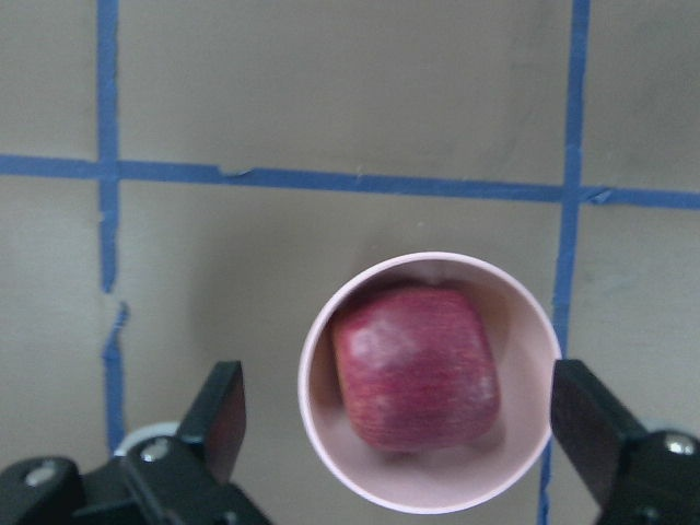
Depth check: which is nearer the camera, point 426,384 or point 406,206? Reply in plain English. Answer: Point 426,384 is nearer the lens.
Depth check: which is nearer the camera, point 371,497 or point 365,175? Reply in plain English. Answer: Point 371,497 is nearer the lens.
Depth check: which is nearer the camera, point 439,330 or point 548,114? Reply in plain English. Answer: Point 439,330 is nearer the lens.
